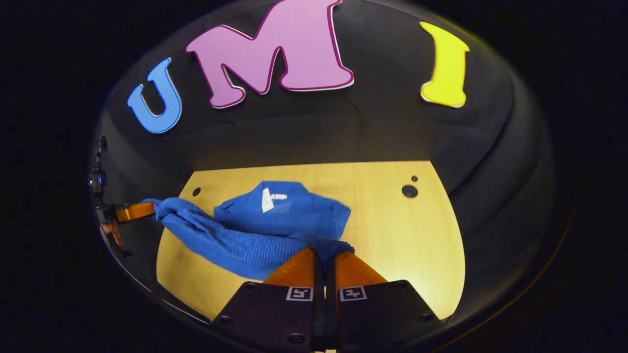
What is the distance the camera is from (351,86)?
307 millimetres

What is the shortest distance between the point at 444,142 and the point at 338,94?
0.447m

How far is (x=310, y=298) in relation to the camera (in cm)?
6.1

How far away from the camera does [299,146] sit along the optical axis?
51.2 cm

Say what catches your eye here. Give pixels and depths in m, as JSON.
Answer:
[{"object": "garment", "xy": [274, 215], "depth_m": 0.456}, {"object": "table", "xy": [392, 230], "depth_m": 0.364}]

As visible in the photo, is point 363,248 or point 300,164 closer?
point 363,248

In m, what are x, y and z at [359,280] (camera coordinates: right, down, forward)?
(0.029, 0.073, 0.080)

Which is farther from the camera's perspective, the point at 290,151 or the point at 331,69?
the point at 290,151

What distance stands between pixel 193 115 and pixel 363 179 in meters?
0.624

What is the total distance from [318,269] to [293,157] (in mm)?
500

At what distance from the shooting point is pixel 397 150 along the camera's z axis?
1.625 ft

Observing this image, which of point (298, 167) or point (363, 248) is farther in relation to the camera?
point (298, 167)

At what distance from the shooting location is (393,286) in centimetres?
6.2

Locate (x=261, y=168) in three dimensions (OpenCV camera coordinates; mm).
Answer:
(-224, -55, 627)

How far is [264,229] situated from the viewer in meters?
0.424

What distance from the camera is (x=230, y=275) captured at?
0.319 metres

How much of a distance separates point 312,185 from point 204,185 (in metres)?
0.540

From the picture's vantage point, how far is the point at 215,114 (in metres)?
0.375
